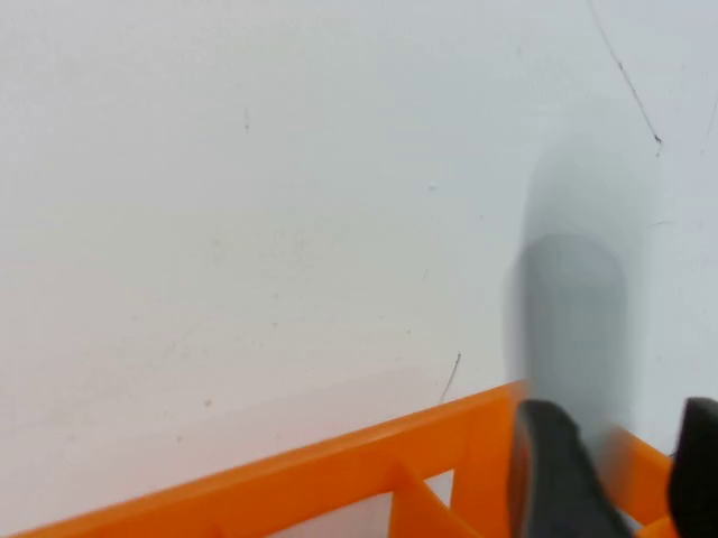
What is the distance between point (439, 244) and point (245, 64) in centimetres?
12.2

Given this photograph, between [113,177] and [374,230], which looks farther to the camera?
[374,230]

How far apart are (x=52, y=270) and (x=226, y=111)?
0.078 m

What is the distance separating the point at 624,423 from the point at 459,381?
16.1 cm

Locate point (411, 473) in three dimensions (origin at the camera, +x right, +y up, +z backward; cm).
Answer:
(2.1, -7.5, -26.0)

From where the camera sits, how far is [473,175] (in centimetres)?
30.4

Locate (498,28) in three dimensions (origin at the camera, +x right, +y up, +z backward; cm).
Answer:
(6.0, 10.4, -28.4)

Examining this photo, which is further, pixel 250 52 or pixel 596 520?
pixel 250 52

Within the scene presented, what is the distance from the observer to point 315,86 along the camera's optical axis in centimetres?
24.8

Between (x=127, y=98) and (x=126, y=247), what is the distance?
50 mm

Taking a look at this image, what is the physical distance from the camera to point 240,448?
288mm

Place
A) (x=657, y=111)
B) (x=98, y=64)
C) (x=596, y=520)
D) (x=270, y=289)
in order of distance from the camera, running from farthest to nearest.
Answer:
(x=657, y=111), (x=270, y=289), (x=98, y=64), (x=596, y=520)

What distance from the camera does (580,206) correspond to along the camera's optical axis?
35.0cm

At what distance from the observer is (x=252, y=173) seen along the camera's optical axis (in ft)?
0.809

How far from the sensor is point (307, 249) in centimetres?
27.1

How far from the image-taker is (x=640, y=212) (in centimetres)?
37.9

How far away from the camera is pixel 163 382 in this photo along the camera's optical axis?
0.847 ft

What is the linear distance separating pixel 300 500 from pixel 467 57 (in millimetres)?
186

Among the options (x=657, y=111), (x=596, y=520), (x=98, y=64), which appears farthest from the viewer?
(x=657, y=111)

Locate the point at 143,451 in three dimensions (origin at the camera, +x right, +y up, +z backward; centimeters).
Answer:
(-8.2, -6.7, -26.4)

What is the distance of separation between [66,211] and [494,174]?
0.183 metres

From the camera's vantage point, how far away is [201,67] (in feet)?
0.733

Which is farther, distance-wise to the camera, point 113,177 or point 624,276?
point 624,276
